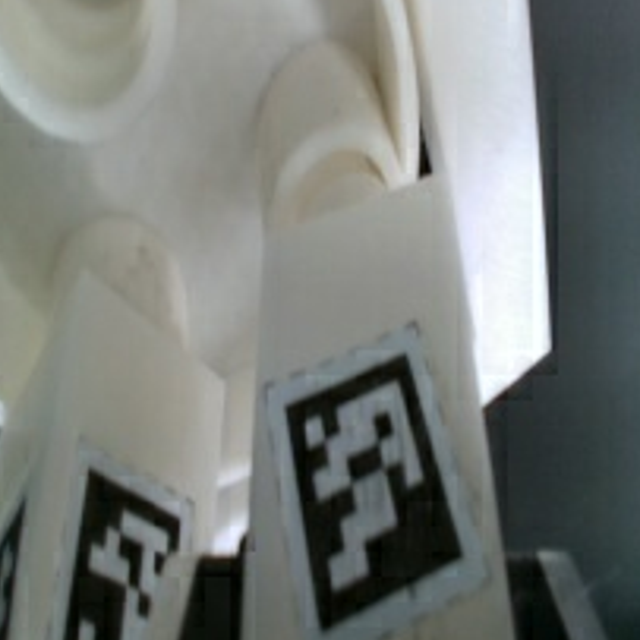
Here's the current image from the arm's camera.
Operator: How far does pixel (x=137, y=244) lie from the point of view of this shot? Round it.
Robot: Pixel (x=137, y=244) sits about 5 inches away.
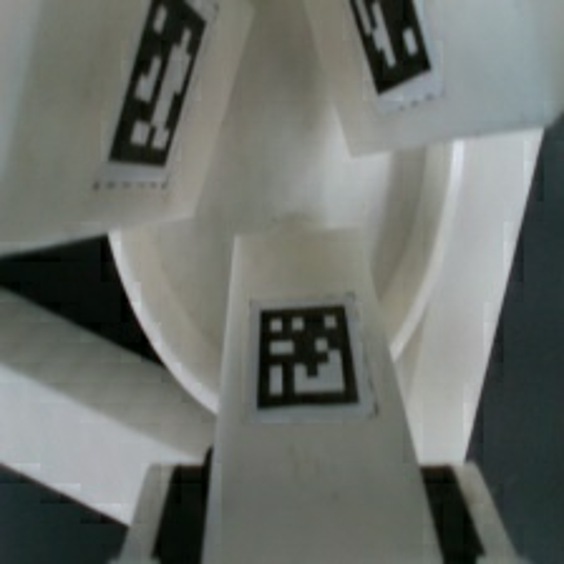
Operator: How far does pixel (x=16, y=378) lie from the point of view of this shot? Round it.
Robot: Pixel (x=16, y=378) sits about 5 inches away.
